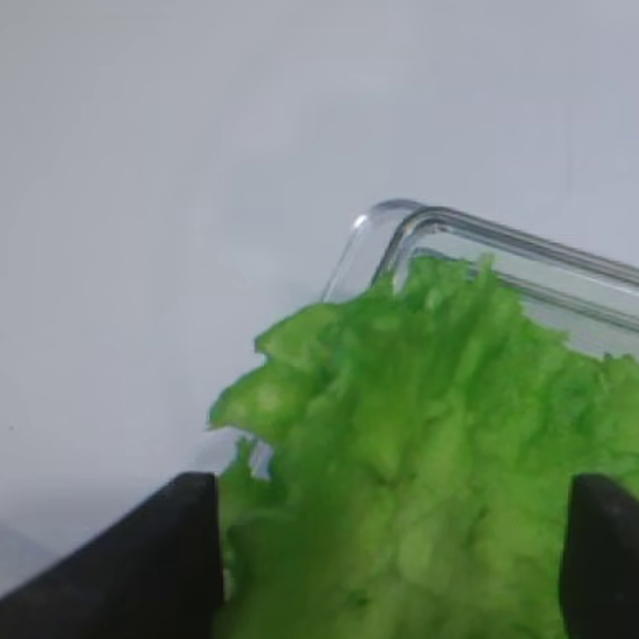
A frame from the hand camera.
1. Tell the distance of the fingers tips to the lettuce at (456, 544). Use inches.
1.9 in in a straight line.
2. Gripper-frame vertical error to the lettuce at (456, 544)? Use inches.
Move 1.1 in down.
